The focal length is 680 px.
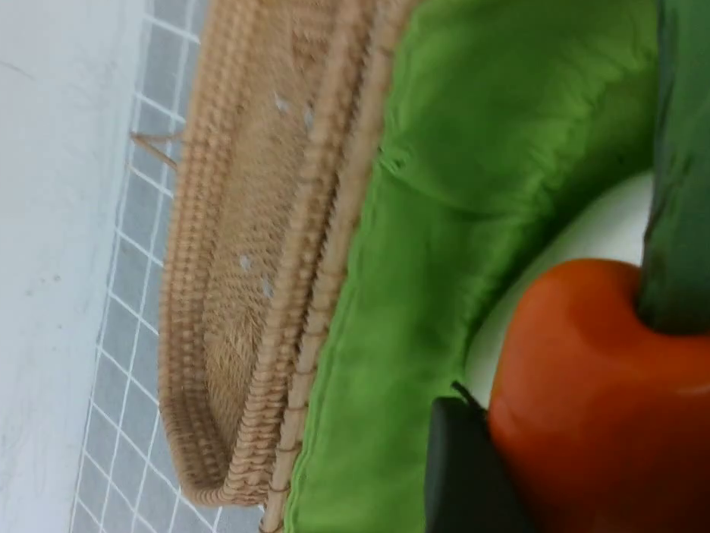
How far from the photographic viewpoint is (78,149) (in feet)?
1.501

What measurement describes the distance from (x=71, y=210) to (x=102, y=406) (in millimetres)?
162

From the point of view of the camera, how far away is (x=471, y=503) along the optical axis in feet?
0.267

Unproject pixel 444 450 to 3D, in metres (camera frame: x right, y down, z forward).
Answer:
(0.012, 0.025, 0.094)

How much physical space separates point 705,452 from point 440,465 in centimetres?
3.1

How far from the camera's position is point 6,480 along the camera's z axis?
538 mm

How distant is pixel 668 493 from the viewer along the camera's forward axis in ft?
0.270

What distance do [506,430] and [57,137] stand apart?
428 millimetres

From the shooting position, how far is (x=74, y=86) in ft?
1.437

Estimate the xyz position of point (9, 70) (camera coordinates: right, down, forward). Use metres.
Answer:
(-0.209, -0.118, 0.408)

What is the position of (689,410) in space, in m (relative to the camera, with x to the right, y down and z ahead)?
(0.038, 0.016, 0.079)

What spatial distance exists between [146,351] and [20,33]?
0.222 meters

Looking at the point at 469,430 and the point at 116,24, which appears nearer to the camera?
the point at 469,430

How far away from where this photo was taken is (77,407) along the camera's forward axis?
55.0cm

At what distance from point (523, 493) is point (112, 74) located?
1.425 feet

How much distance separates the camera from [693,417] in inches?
3.14

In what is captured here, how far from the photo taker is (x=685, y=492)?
0.272 feet

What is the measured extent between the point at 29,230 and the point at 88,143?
2.84 inches

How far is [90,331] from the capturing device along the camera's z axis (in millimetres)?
525
